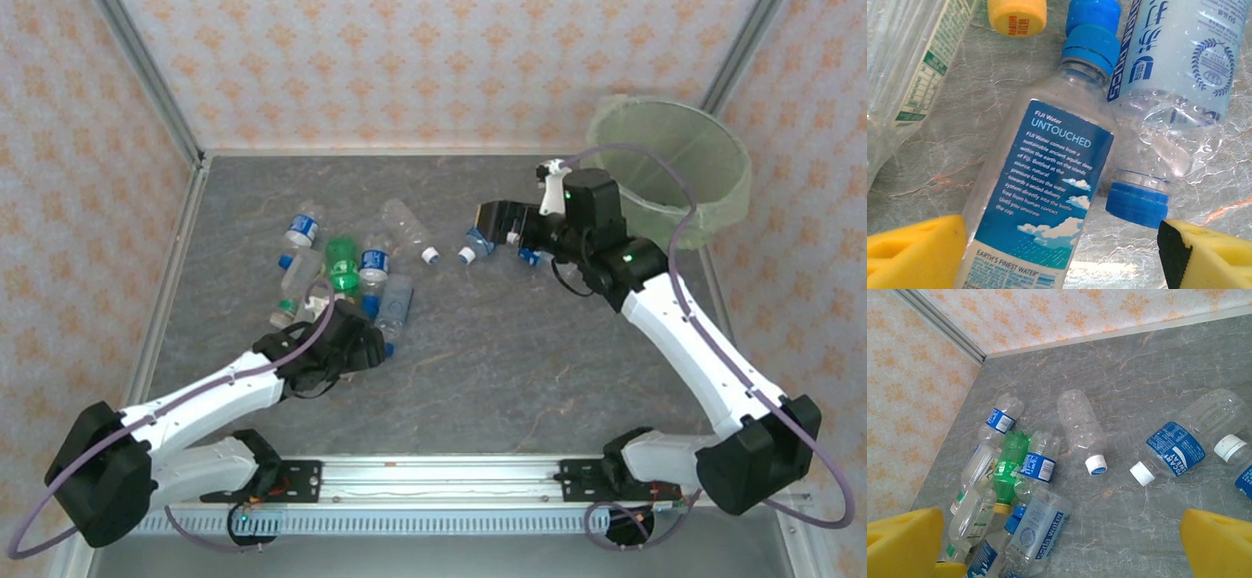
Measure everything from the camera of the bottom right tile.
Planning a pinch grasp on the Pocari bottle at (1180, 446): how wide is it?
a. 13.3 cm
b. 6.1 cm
b.
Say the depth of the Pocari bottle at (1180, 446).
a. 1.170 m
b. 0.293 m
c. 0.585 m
b.
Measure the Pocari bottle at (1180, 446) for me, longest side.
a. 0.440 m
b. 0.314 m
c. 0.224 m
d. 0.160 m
d.
